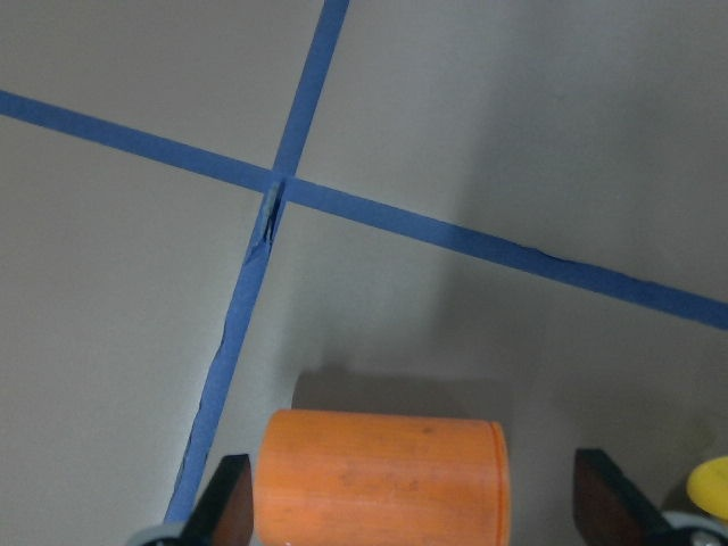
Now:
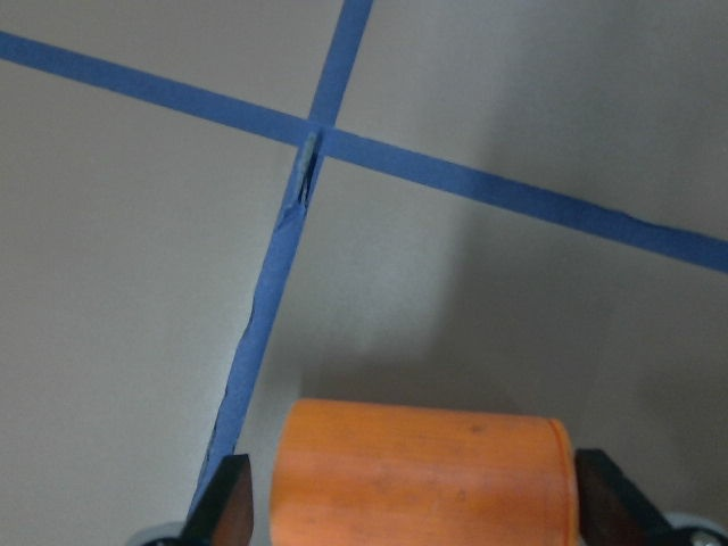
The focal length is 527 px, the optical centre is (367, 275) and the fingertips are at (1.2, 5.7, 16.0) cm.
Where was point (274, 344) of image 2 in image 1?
[242, 363]
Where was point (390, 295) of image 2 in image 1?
[343, 320]
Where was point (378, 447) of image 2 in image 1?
[344, 447]
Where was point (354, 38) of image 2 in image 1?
[311, 101]
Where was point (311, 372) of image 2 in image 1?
[275, 387]
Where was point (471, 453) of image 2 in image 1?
[423, 450]
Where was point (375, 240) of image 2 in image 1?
[331, 273]
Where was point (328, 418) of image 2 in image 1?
[303, 424]
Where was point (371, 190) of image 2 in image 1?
[327, 230]
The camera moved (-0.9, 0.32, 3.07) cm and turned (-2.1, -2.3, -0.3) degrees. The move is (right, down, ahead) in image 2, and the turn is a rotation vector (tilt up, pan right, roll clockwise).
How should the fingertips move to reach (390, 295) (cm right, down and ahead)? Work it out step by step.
In image 1: (343, 320)
Lens distortion: small
With the camera's turn undone = (343, 320) rotated by (2.1, 2.3, 0.3) degrees = (364, 300)
Parallax in x = 364 − 390 = -26 px
Pixels from centre = 364 − 367 = -3 px
Depth = (focal length × move right − pixels from centre × move ahead) ÷ parallax = (527 × (-0.9) − (-3) × 3.07) ÷ (-26) = (-474.3 − (-9.21)) ÷ (-26) = -465.09 ÷ (-26) = 17.9 cm
Right of the camera = (x − centre x) × depth ÷ focal length = (390 − 367) × 17.9 ÷ 527 = 0.8 cm
Down from the camera = (y − centre y) × depth ÷ focal length = (295 − 275) × 17.9 ÷ 527 = 0.7 cm
From the fingertips = (right, down, depth) − fingertips = (0.8, 0.7, 17.9) − (1.2, 5.7, 16.0) = (-0.4, -5.0, 1.9) cm
Between the fingers? no
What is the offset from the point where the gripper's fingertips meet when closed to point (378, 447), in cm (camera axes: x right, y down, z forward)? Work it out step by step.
In image 1: (344, 447)
Lens distortion: small
With the camera's turn undone = (344, 447) rotated by (2.1, 2.3, 0.3) degrees = (364, 426)
Parallax in y = 426 − 447 = -21 px
Pixels from centre = 426 − 275 = 151 px
Depth = (focal length × move down − pixels from centre × move ahead) ÷ parallax = (527 × 0.32 − 151 × 3.07) ÷ (-21) = (168.64 − 463.57) ÷ (-21) = -294.93 ÷ (-21) = 14.0 cm
Right of the camera = (x − centre x) × depth ÷ focal length = (378 − 367) × 14.0 ÷ 527 = 0.3 cm
Down from the camera = (y − centre y) × depth ÷ focal length = (447 − 275) × 14.0 ÷ 527 = 4.6 cm
From the fingertips = (right, down, depth) − fingertips = (0.3, 4.6, 14.0) − (1.2, 5.7, 16.0) = (-0.9, -1.1, -2.0) cm
Between the fingers? maybe
